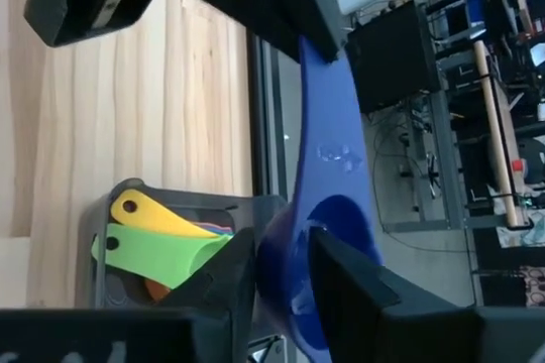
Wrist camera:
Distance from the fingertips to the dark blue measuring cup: 0.7 in.
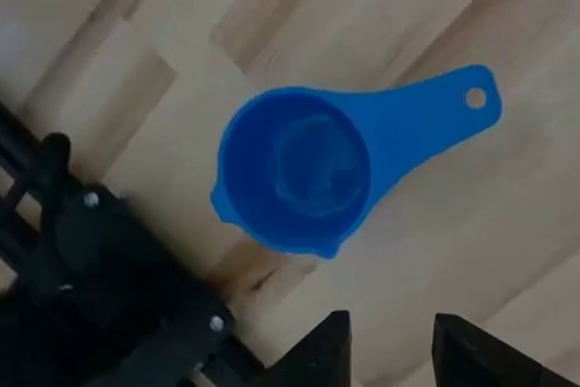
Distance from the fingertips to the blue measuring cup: 6.6 in.
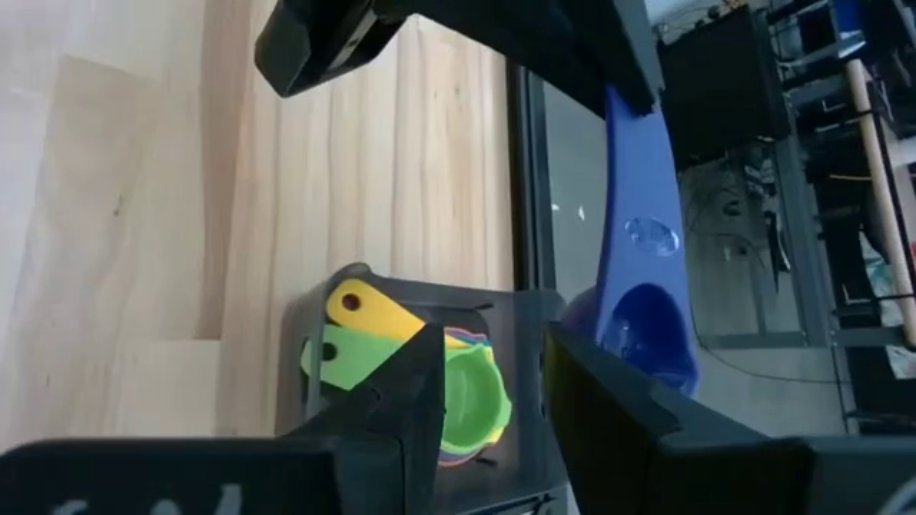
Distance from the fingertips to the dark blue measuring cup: 1.6 in.
